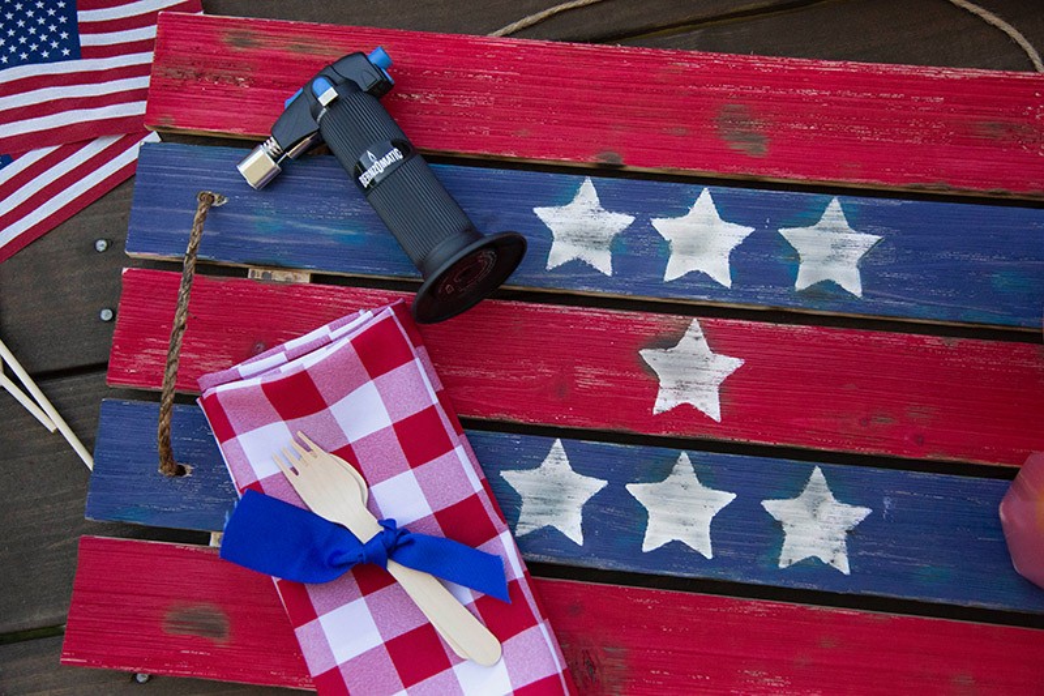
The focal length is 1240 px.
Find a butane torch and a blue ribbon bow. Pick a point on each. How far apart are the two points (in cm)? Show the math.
Butane torch: pixel (390, 182), depth ~ 65.1 cm
Blue ribbon bow: pixel (341, 550), depth ~ 65.3 cm
Difference across the image ~ 19.6 cm
Depth difference = 65.3 - 65.1 = 0.2 cm
Distance = sqrt(difference across the image**2 + depth difference**2) = sqrt(19.6**2 + 0.2**2) = 19.6 cm
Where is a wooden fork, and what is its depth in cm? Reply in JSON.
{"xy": [351, 511], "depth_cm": 65.9}
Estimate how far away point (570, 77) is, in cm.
70.0
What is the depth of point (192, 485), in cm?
69.2
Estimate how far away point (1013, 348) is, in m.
0.675
